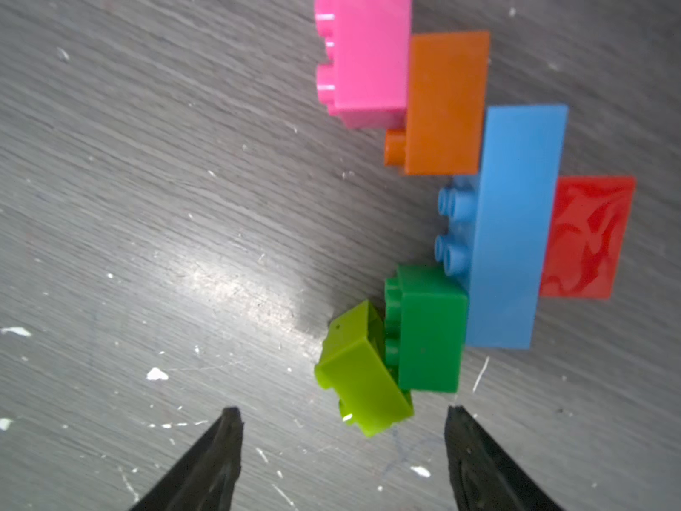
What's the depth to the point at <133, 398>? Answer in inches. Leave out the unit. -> 5.9
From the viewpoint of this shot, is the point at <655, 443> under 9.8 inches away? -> yes
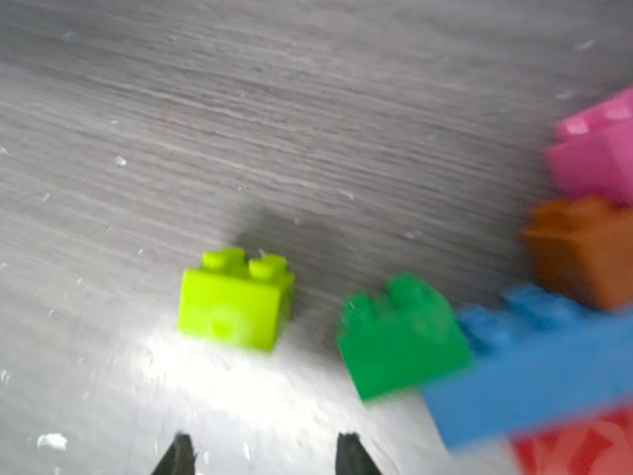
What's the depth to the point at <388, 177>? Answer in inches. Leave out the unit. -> 5.0
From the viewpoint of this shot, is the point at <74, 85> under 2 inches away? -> no
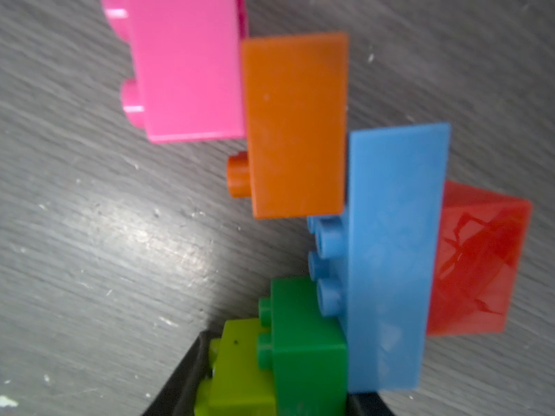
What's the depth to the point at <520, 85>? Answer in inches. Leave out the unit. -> 2.8
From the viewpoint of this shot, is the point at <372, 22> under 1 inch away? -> no
